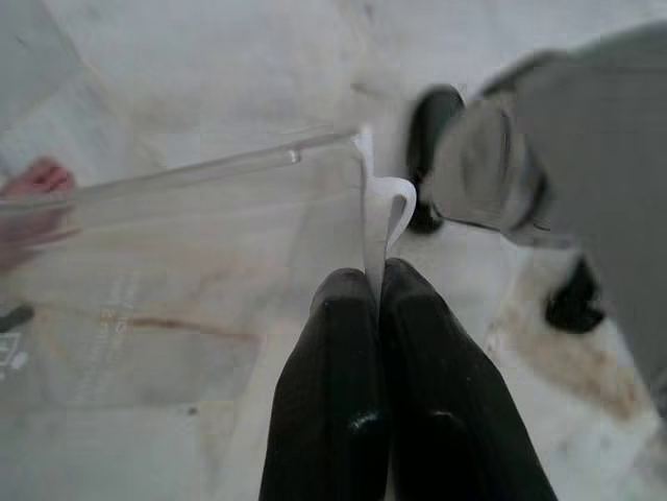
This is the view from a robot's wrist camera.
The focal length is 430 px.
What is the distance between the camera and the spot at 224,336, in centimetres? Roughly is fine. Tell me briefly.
The spot at 224,336 is at a depth of 66 cm.
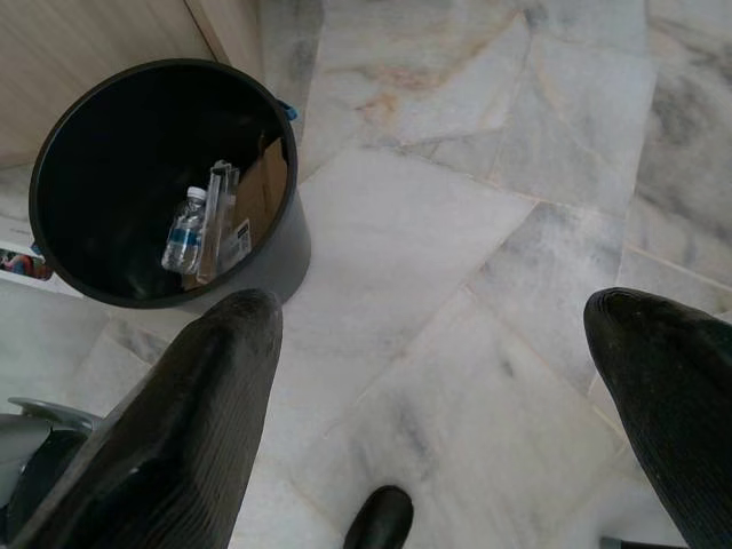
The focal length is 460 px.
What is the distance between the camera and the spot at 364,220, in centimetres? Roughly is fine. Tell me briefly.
The spot at 364,220 is at a depth of 74 cm.
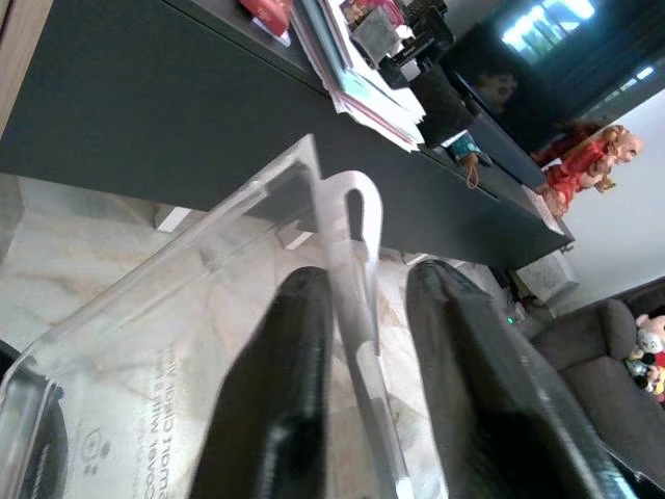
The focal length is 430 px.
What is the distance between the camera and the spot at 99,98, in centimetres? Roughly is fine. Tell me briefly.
The spot at 99,98 is at a depth of 47 cm.
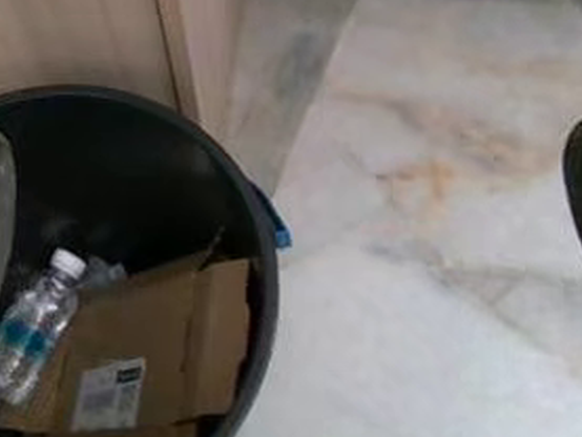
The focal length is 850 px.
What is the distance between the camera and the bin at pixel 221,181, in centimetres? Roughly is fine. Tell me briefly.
The bin at pixel 221,181 is at a depth of 56 cm.
